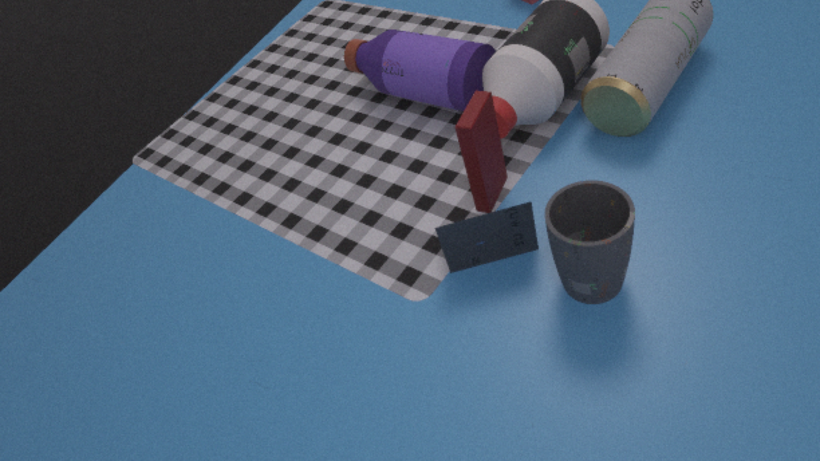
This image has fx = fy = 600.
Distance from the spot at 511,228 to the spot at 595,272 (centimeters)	6.8
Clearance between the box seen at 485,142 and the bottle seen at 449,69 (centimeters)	6.4
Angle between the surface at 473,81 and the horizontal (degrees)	90
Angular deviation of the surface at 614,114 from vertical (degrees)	0
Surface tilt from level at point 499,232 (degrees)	90
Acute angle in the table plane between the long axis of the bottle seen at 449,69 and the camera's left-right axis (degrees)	35
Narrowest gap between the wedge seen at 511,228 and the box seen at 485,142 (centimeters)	0.8
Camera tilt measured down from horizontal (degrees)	47
